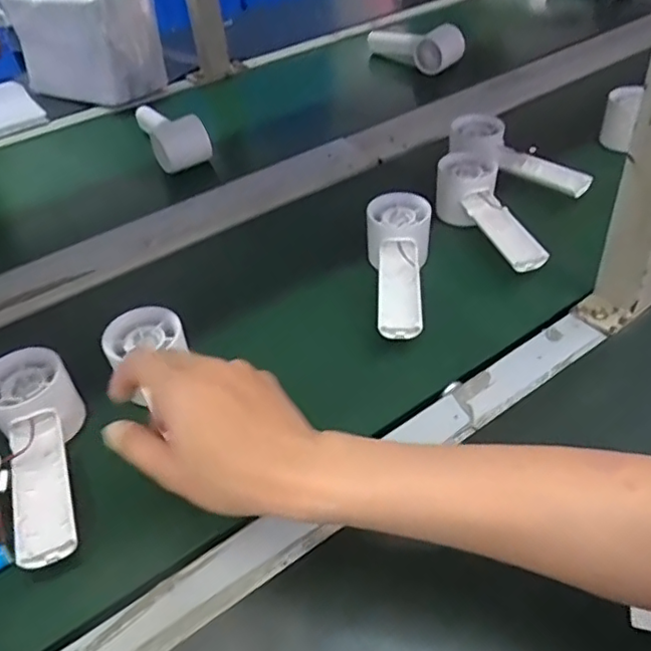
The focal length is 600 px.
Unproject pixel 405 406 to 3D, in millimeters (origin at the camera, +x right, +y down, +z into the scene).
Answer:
(76, 77, 565)

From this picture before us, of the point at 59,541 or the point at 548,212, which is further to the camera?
the point at 548,212

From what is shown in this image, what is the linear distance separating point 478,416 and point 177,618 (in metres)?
0.24

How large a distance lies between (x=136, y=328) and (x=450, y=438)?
0.25m

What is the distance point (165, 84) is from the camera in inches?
36.53

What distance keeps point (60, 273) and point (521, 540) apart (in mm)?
502

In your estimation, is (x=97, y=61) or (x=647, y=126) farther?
(x=97, y=61)

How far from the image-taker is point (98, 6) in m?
0.81

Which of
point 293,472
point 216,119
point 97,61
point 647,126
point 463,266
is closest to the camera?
point 293,472

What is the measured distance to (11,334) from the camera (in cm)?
65.5

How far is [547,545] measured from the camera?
0.27 meters

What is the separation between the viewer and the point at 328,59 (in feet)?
3.39

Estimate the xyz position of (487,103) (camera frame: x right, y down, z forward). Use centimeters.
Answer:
(21.7, -29.6, 79.6)

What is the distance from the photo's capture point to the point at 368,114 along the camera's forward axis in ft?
3.40

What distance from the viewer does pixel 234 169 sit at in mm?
1053

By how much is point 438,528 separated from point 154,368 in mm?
171

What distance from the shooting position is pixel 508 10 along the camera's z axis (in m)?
1.38

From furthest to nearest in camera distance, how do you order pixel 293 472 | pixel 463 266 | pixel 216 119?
pixel 216 119
pixel 463 266
pixel 293 472

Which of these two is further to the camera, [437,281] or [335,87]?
[335,87]

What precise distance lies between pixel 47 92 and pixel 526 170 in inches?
30.60

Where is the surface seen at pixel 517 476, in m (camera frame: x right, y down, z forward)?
(0.089, 0.070, 0.276)

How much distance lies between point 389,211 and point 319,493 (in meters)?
0.33

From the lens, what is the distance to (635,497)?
0.26 meters
